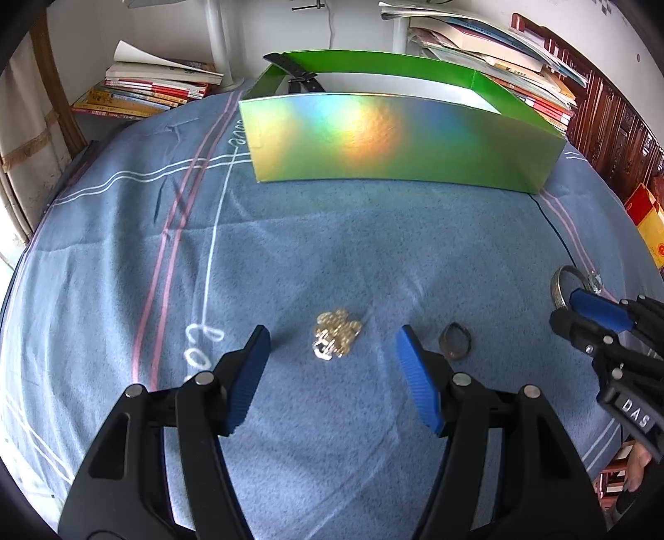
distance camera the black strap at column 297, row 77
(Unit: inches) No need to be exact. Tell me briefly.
Looking through the camera, the black strap at column 297, row 77 is about 6in away.
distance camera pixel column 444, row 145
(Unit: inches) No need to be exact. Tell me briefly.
Looking through the camera, pixel column 444, row 145 is about 6in away.
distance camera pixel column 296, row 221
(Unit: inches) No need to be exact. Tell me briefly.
Looking through the camera, pixel column 296, row 221 is about 7in away.
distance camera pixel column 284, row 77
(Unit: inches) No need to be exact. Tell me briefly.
Looking through the camera, pixel column 284, row 77 is about 10in away.
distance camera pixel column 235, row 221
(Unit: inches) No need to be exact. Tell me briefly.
Looking through the camera, pixel column 235, row 221 is about 7in away.
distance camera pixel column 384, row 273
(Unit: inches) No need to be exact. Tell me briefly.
Looking through the camera, pixel column 384, row 273 is about 6in away.
